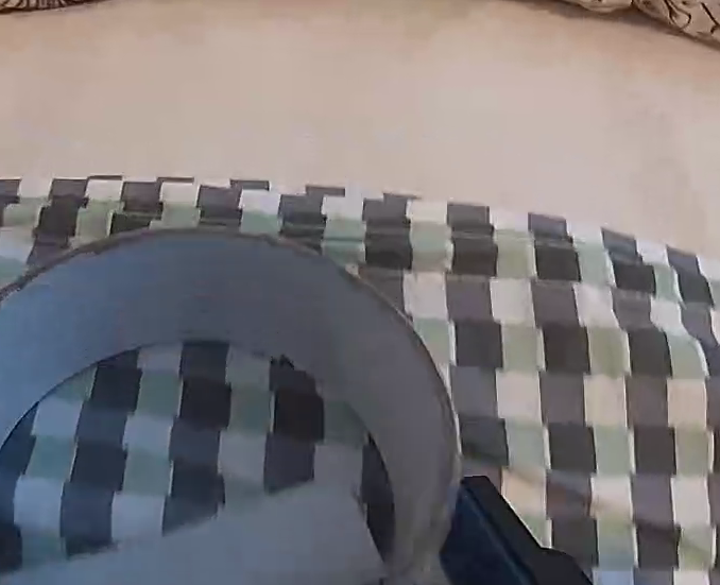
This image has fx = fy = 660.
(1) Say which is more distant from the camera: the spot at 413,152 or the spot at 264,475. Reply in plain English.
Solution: The spot at 413,152, it's more distant.
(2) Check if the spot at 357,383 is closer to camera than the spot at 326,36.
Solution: yes
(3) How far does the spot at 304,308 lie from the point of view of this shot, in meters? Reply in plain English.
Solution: 0.121 m or so.
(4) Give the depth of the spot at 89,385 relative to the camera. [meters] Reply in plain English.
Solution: I'd estimate 0.120 m.
